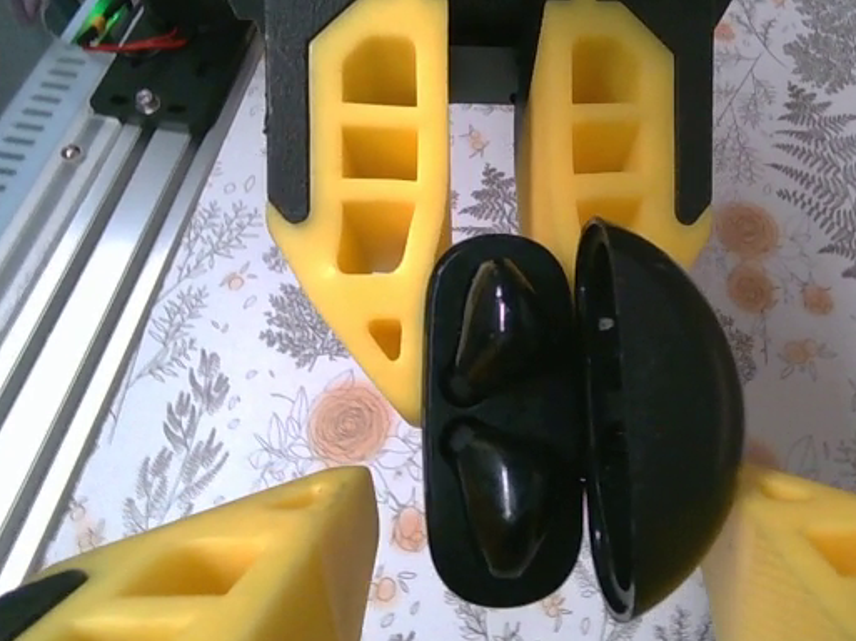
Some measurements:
Say the domed lid is blown rightward. Does it drift toward the edge or the middle of the image?
the edge
To back away from the domed lid, should the gripper move toward the left or right side of the image?
left
